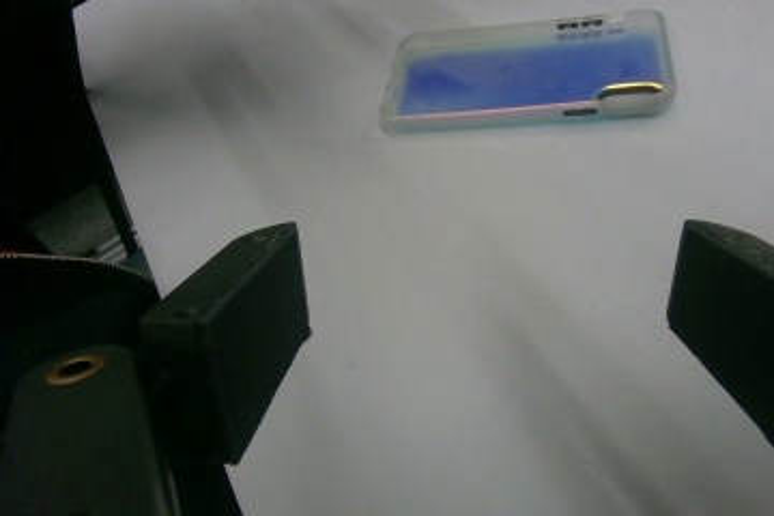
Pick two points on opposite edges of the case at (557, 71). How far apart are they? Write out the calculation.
Physical size ≈ 15.2 cm
Edge pixels: (386, 88), (671, 60)
Size in the image = √((671 − 386)² + (88 − 60)²) = 286 px
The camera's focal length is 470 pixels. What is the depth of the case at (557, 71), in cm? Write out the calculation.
Distance from the camera = focal length × physical size / size in the image = 470 × 15.2 / 286 = 25.0 cm
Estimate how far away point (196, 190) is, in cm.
25.8
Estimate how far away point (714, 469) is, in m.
0.14
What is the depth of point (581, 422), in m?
0.15
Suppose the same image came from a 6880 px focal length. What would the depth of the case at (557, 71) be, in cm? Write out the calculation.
Distance from the camera = focal length × physical size / size in the image = 6880 × 15.2 / 286 = 365.7 cm
